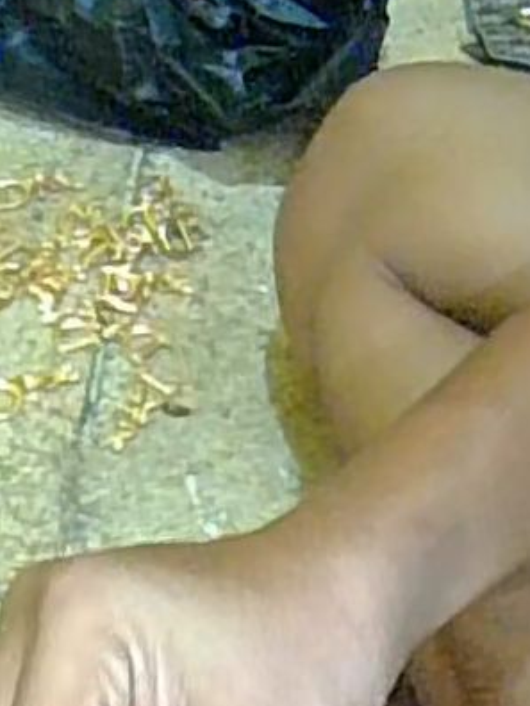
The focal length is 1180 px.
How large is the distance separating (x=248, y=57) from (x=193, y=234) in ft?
0.405

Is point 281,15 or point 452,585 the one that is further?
point 281,15

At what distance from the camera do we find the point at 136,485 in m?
0.536

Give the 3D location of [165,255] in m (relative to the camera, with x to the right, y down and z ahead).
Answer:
(-0.053, -0.052, 0.623)

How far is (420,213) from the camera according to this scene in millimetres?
439

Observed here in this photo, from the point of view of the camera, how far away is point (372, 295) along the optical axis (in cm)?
43.6

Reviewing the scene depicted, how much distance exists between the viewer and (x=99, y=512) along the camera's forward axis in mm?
524

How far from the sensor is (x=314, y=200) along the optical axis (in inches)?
17.94

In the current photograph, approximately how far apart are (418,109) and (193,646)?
0.908ft

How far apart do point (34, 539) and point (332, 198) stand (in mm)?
199

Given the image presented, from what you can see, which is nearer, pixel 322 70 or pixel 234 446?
pixel 234 446

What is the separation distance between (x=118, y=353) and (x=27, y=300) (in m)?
0.057

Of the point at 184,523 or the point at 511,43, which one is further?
the point at 511,43

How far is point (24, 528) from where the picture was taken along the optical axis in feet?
1.686

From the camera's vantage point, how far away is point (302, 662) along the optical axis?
269 mm

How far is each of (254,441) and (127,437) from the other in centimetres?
5.9

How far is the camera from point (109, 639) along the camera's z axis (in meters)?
0.256

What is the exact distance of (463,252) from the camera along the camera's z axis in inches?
17.03

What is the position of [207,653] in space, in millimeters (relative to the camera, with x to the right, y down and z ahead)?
(-13, 66, 261)

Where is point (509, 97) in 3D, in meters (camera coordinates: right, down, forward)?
(0.100, -0.105, 0.487)

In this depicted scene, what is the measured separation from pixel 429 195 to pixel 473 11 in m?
0.404

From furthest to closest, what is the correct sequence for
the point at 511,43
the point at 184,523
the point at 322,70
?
the point at 511,43 > the point at 322,70 > the point at 184,523

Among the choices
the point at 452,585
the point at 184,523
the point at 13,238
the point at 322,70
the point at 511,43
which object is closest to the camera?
the point at 452,585
